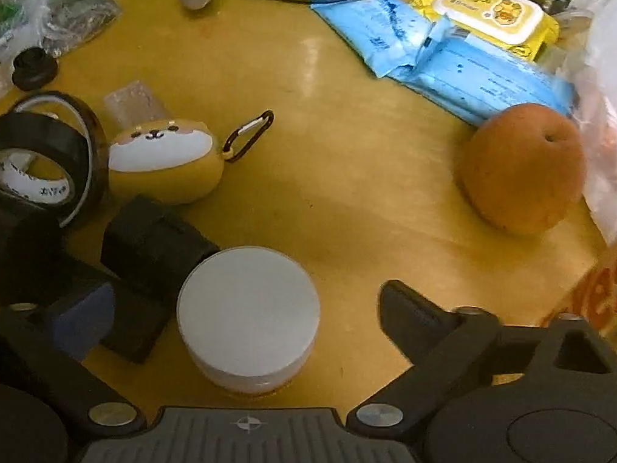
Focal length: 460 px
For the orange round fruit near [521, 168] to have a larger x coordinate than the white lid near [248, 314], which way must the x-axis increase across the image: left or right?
right
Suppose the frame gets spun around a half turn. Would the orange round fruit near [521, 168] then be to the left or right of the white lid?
left
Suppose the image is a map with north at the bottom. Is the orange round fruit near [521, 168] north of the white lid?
no
